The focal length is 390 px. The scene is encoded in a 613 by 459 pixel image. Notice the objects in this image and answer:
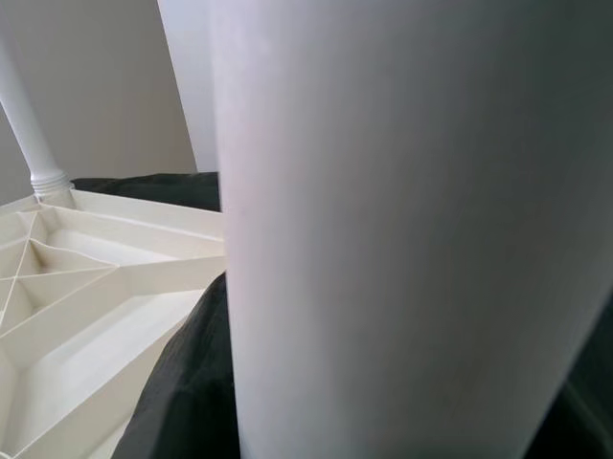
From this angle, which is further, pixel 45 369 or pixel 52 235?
pixel 52 235

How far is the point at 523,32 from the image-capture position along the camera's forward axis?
1.61 inches

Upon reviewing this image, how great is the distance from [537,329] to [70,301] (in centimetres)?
31.1

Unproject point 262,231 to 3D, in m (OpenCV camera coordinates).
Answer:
(-0.006, 0.001, 0.057)

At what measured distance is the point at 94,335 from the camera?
26.5 centimetres

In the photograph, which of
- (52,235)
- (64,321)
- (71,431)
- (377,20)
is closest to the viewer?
(377,20)

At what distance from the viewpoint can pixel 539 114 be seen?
0.044 meters

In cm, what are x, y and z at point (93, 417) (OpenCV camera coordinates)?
(-10.8, 9.7, 19.4)

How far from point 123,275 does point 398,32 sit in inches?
12.21

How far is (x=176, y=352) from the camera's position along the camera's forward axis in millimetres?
67

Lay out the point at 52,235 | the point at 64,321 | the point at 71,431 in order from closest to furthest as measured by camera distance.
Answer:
the point at 71,431
the point at 64,321
the point at 52,235

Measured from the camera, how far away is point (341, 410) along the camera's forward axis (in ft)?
0.199

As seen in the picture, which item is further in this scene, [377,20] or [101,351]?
[101,351]

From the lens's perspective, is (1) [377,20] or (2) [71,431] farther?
(2) [71,431]

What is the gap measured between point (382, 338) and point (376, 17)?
4.2cm

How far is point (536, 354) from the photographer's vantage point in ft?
0.185

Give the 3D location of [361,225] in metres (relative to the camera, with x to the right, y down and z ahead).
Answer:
(0.007, 0.000, 0.051)

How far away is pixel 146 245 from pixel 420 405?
0.357 m

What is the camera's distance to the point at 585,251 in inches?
2.00

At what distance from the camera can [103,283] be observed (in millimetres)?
297

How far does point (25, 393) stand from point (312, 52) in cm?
26.5

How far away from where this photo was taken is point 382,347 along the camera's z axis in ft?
0.184

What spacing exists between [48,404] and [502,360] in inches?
9.62
